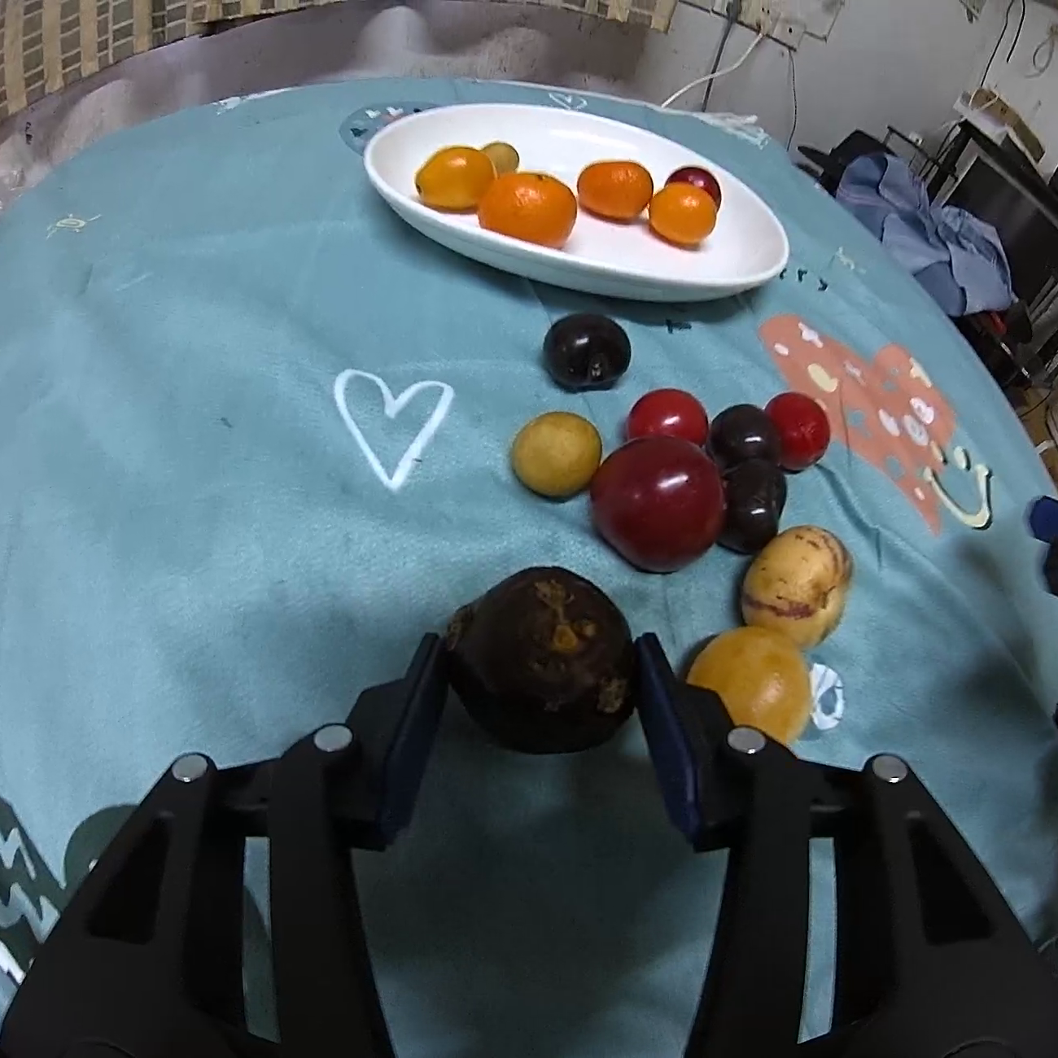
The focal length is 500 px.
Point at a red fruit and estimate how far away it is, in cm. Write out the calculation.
Position in the image: (657, 494)
Edge pixels: (612, 453), (708, 549)
Size in pixels = sqrt((708 - 612)^2 + (549 - 453)^2) = 136 px
Physical size ≈ 3.9 cm
Distance from the camera = focal length * physical size / size in pixels = 500 * 3.9 / 136 = 14.3 cm
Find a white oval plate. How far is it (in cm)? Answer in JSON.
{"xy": [548, 145], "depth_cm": 29.2}
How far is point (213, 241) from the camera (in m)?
0.19
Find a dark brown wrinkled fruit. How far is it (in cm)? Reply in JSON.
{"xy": [539, 652], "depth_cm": 10.4}
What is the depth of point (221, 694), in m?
0.11
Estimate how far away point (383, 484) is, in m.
0.15
